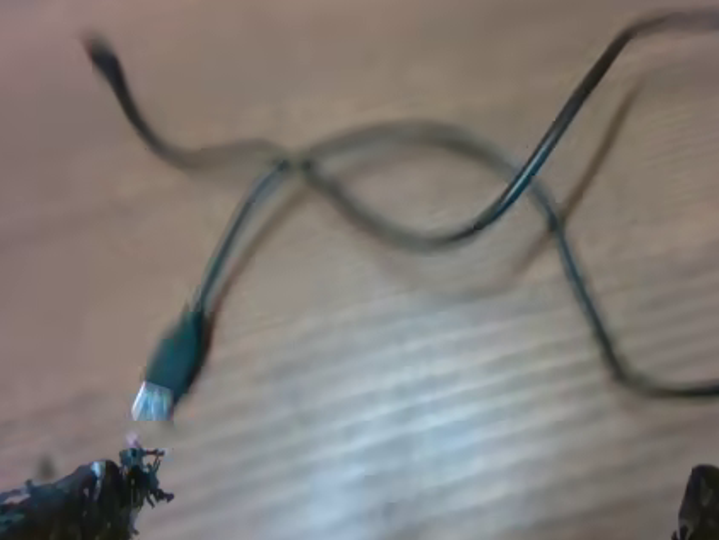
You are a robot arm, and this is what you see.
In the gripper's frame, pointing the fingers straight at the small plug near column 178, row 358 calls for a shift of 105 mm to the left and 58 mm down.
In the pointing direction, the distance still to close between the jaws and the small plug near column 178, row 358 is 136 mm.
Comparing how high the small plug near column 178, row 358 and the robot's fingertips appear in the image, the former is higher.
